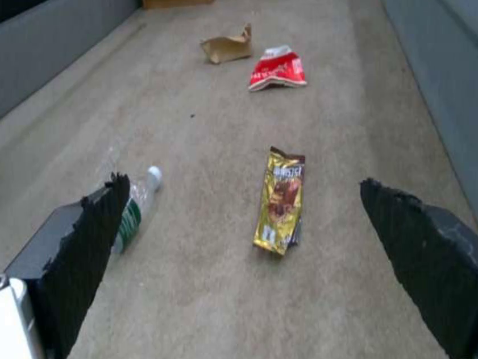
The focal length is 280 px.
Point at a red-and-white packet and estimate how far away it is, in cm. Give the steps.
Location: (278, 70)
Opposite edges: (253, 70), (302, 65)
Apparent size = sqrt((302 - 253)^2 + (70 - 65)^2) = 49 px
Physical size: about 14.2 cm
Distance from the camera = focal length * physical size / apparent size = 280 * 14.2 / 49 = 81.1 cm
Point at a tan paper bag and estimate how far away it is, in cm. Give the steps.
Location: (227, 47)
Opposite edges: (205, 56), (250, 39)
Apparent size = sqrt((250 - 205)^2 + (56 - 39)^2) = 48 px
Physical size: about 15.8 cm
Distance from the camera = focal length * physical size / apparent size = 280 * 15.8 / 48 = 92.2 cm
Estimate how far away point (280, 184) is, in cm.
53.0
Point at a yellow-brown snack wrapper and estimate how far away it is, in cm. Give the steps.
Location: (282, 199)
Opposite edges: (261, 198), (302, 205)
Apparent size = sqrt((302 - 261)^2 + (205 - 198)^2) = 42 px
Physical size: about 7.3 cm
Distance from the camera = focal length * physical size / apparent size = 280 * 7.3 / 42 = 48.7 cm
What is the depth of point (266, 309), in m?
0.39
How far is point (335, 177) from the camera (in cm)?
53.7
